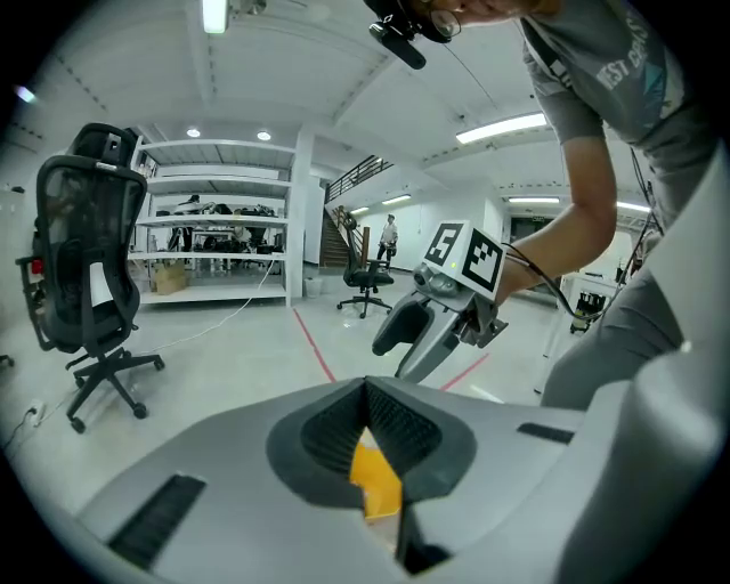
<question>Which is farther from the spot the photo was taken from, the point at (294, 337) or the point at (250, 183)?</question>
<answer>I think the point at (250, 183).</answer>
<question>What is the Euclidean distance between the point at (502, 399) and the point at (207, 333)?</question>
<answer>Looks like 2.25 meters.</answer>
<question>How much depth separates the point at (502, 399) from the point at (264, 164)?</question>
<answer>It's 1.11 meters deeper.</answer>
<question>How far into the scene is the point at (207, 333), counting from the camera?</question>
<answer>It's about 1.13 meters away.</answer>
<question>Find the distance between the point at (277, 153) and the camera.</question>
<answer>1.68 meters, roughly.</answer>
<question>Give me the depth of the point at (226, 408).</question>
<answer>The camera is 0.57 meters from the point at (226, 408).</answer>
<question>How far apart are the point at (277, 153) and the point at (294, 337) in real space, point to point?</question>
<answer>About 2.22 meters.</answer>
